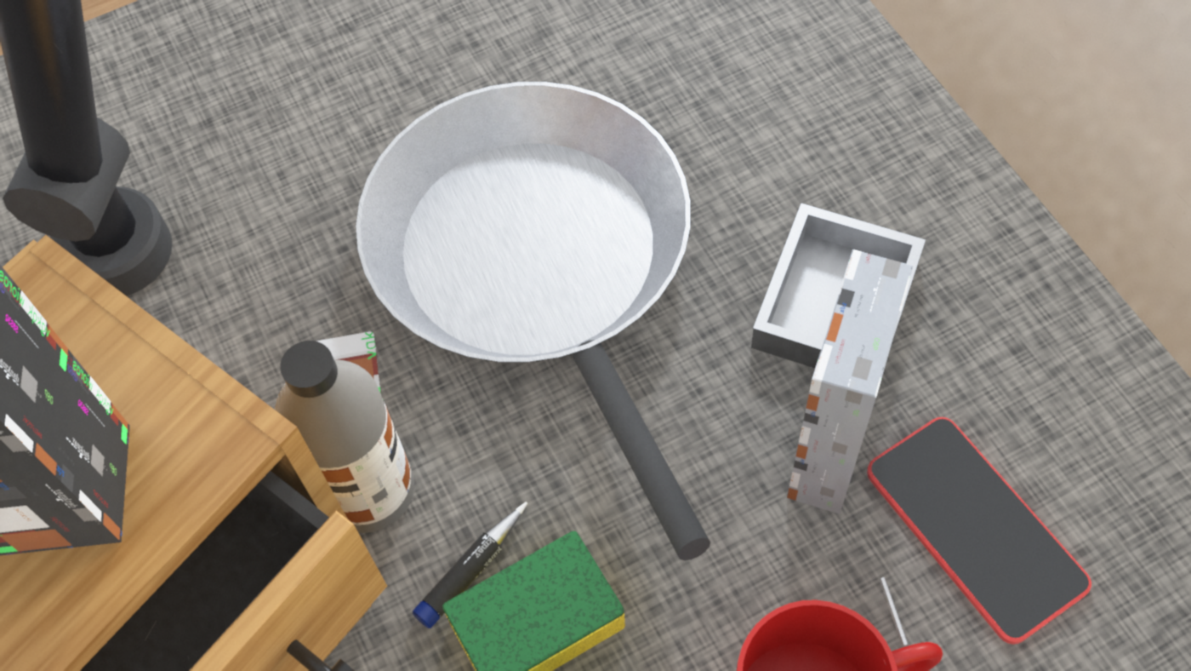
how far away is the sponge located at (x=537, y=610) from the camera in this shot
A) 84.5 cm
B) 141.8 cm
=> A)
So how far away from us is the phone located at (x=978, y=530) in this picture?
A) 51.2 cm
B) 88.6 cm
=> B)
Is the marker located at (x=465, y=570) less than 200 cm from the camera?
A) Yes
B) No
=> A)
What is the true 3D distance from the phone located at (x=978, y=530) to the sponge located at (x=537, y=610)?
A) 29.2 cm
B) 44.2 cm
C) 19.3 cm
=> A)
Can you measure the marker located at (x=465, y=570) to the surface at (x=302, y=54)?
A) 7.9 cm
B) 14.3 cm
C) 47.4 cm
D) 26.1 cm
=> C)
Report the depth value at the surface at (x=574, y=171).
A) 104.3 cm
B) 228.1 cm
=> A)
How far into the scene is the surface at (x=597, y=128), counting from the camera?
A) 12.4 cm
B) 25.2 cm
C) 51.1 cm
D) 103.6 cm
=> D)
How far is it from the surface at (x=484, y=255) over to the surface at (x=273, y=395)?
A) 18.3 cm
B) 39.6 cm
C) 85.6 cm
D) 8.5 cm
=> A)
